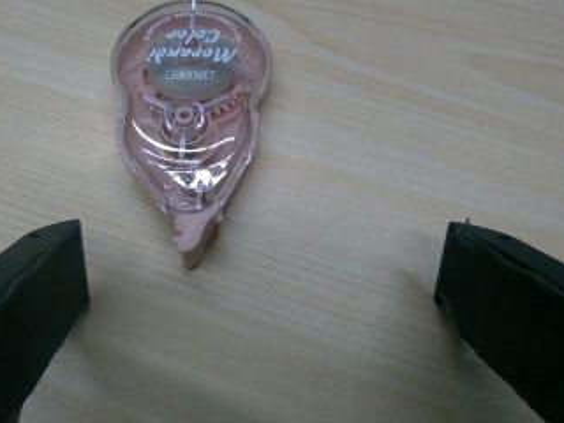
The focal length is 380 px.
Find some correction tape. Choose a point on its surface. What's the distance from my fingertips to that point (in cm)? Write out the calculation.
Where the fingertips would meet: pixel (257, 233), depth ≈ 11.2 cm
Correction tape: pixel (192, 57), depth ≈ 11.8 cm
Ahead = object depth − fingertip depth = 11.8 − 11.2 = 0.6 cm
Right of the fingertips ≈ -1.9 cm
Down from the fingertips ≈ -5.4 cm
Total distance = √(ahead² + right² + down²) = √(0.6² + (-1.9)² + (-5.4)²) = 5.8 cm
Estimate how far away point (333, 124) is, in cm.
12.8
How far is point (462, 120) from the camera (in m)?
0.13
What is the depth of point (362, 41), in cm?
14.6
